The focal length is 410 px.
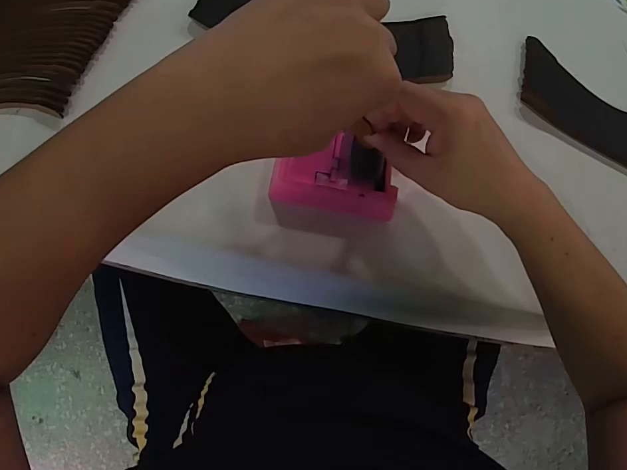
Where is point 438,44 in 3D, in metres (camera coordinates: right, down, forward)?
(0.144, -0.221, 0.420)

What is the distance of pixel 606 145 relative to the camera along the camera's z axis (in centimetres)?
42.7

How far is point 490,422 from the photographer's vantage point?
1019 mm

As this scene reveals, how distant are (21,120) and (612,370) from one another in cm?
61.0

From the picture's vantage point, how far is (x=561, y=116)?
0.42 m

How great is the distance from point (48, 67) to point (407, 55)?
403 mm

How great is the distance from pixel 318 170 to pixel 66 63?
304 mm

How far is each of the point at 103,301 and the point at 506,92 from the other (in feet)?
1.86

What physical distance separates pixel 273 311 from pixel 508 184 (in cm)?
88.9

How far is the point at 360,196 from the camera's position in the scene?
347 millimetres

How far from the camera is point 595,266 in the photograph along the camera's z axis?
265 millimetres

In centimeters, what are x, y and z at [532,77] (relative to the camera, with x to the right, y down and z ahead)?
(27.2, -19.7, 42.9)

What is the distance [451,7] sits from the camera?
1.456 feet

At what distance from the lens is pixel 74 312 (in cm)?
96.0

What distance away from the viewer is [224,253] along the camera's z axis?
14.97 inches

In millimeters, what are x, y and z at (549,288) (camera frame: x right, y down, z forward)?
(190, 43, 287)

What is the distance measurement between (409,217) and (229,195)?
168 mm

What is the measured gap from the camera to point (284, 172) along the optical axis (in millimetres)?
346
